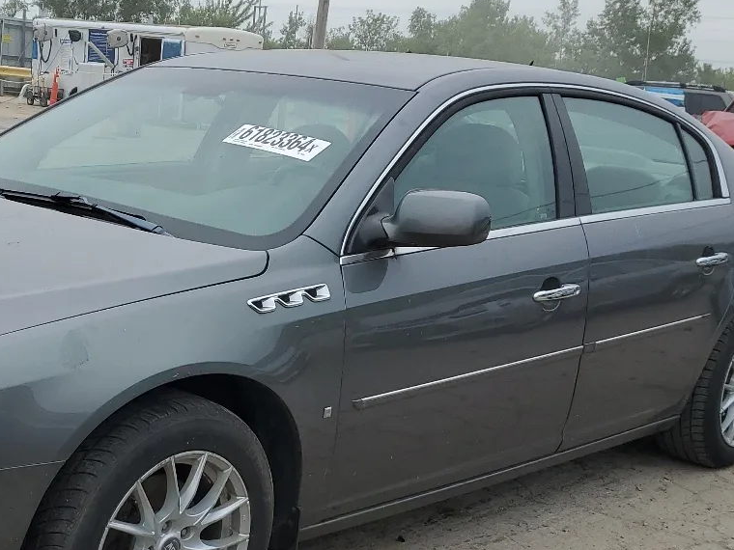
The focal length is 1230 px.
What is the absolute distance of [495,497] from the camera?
15.4ft

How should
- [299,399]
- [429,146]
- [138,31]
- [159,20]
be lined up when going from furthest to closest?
[159,20] → [138,31] → [429,146] → [299,399]

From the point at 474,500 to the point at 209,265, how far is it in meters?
1.92

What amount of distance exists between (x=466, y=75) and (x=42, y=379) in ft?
6.57

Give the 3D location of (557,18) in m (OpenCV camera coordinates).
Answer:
(11.48, -15.63, 78.04)

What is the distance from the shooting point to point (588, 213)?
4299 mm

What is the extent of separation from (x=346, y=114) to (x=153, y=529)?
1.50 meters

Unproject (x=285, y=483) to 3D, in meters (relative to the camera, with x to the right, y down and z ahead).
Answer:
(-0.22, 0.57, 3.32)

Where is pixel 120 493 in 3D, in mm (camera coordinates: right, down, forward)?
(-565, 503, 2772)

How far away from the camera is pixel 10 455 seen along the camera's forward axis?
256cm

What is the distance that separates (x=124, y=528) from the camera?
2.83m

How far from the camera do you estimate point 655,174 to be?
4.78m

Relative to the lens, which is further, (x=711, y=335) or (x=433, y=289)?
(x=711, y=335)

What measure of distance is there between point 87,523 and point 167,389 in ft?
1.33

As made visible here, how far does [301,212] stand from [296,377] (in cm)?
51

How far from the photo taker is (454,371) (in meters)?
3.70

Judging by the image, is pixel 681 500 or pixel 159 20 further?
pixel 159 20

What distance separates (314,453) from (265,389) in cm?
29

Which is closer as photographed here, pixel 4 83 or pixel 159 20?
pixel 4 83

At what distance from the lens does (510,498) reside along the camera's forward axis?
15.5 ft

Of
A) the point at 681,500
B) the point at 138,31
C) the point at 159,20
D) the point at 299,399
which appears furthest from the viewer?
the point at 159,20

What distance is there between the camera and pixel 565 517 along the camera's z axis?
458cm

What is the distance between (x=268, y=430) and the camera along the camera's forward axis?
3.27 meters
